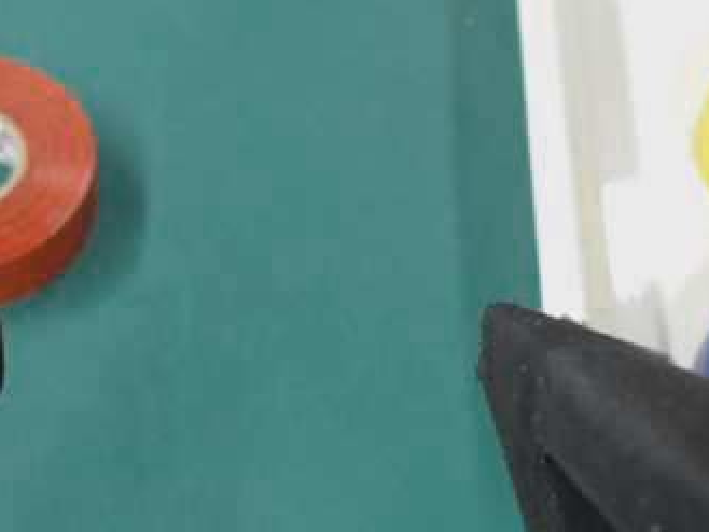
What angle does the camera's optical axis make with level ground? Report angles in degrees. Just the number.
56
